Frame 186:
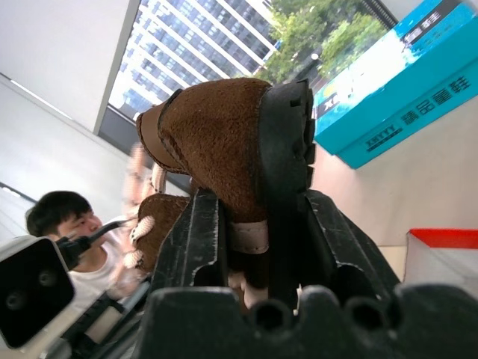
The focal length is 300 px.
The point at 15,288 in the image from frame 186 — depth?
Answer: The photo places the point at 15,288 in the image from frame 186 at a depth of 0.135 metres.
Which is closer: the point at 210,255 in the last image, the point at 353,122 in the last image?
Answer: Depth-wise, of the point at 210,255 in the last image and the point at 353,122 in the last image, the nearer is the point at 210,255 in the last image.
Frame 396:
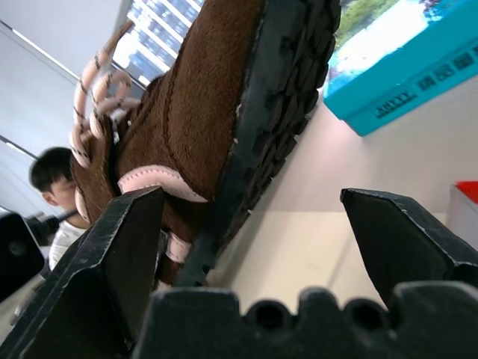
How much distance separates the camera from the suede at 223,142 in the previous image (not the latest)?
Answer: The range from the camera to the suede at 223,142 in the previous image (not the latest) is 0.081 metres.
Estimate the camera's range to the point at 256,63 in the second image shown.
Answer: Seen from the camera, the point at 256,63 in the second image shown lies at a depth of 0.085 metres.
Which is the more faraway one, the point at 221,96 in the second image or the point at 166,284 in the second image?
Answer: As for the point at 221,96 in the second image and the point at 166,284 in the second image, the farther away is the point at 166,284 in the second image.
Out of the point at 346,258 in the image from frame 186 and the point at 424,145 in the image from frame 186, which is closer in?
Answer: For the point at 346,258 in the image from frame 186 versus the point at 424,145 in the image from frame 186, closer to the camera is the point at 346,258 in the image from frame 186.
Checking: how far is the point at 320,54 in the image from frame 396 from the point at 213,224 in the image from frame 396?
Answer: Going straight from the point at 320,54 in the image from frame 396 to the point at 213,224 in the image from frame 396 covers 0.078 metres.
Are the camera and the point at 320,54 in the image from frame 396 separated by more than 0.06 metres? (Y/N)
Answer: Y
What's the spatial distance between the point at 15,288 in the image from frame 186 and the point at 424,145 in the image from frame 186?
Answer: Measured point to point, the point at 15,288 in the image from frame 186 and the point at 424,145 in the image from frame 186 are 0.439 metres apart.
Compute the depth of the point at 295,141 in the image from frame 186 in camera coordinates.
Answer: From the look of it, the point at 295,141 in the image from frame 186 is 0.080 metres from the camera.
